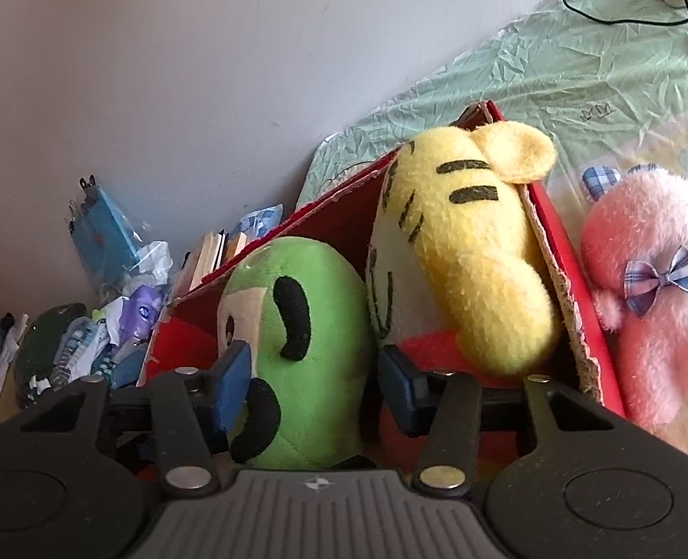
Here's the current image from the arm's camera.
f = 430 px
Camera-to-surface at (686, 346) range (cm)? 14.9 centimeters
Taking depth into account, what's the distance between the surface at (107, 98) and the surface at (95, 188) (cm)? 22.0 centimeters
The surface at (425, 221) — depth (cm)? 14.0 centimeters
What is the depth value of the surface at (612, 276) (cm)? 17.7 centimeters
Are the camera and the surface at (116, 317) separated by more than 32 centimeters? yes
